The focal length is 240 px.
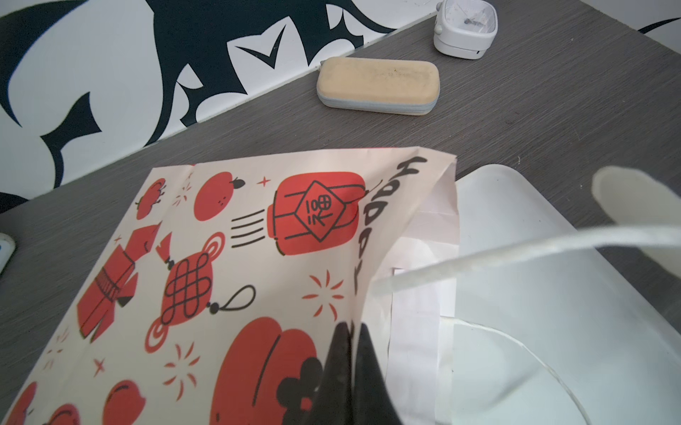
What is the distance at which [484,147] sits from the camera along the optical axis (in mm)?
324

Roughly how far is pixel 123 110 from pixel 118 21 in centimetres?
11.7

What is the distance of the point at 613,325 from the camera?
0.23 meters

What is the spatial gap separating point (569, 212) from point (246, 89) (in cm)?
50.4

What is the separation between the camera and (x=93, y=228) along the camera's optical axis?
1.065ft

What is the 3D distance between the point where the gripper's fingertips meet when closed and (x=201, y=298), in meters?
0.13

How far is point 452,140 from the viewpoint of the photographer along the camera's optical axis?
0.33 meters

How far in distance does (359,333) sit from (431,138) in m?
0.31

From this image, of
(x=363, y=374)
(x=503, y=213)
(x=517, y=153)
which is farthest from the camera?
(x=517, y=153)

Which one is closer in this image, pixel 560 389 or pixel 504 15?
pixel 560 389

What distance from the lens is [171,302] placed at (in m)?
0.18

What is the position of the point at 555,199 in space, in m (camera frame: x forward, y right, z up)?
(0.286, 0.249, 0.004)

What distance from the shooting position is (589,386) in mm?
211

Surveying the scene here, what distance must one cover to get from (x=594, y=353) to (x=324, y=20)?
1.743 feet

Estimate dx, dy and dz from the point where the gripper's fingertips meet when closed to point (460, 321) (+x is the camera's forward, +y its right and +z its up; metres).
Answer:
(0.140, 0.111, -0.058)

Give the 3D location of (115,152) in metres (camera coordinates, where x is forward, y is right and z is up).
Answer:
(0.392, -0.387, 0.079)

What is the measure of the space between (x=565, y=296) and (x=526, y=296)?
3.8 centimetres

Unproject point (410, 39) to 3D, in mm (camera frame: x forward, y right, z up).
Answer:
(430, 112, 277)

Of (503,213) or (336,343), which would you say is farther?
(503,213)

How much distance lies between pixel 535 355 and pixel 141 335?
33.4 cm

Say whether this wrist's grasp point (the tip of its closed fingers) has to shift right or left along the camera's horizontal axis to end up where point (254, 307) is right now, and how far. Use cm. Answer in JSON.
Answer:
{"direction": "left", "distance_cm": 6.3}

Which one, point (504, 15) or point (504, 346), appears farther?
point (504, 15)

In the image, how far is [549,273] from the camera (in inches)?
9.87

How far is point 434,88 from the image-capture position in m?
0.32

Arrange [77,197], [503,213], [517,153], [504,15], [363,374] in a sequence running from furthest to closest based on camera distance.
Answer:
[504,15]
[77,197]
[517,153]
[503,213]
[363,374]

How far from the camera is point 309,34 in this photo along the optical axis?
1.328 ft

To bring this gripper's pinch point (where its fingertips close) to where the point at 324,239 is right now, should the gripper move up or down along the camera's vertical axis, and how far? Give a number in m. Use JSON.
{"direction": "up", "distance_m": 0.027}
